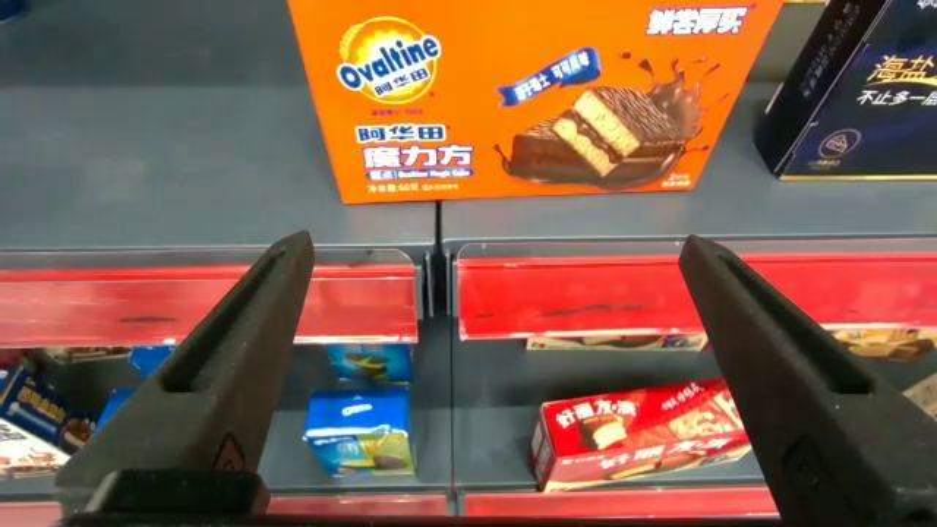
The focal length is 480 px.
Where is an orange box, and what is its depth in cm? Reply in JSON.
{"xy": [521, 97], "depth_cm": 20.0}
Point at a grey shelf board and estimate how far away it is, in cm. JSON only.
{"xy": [164, 155], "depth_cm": 26.6}
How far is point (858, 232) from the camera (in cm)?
22.7
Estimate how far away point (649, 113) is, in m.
0.207
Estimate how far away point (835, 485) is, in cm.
7.1
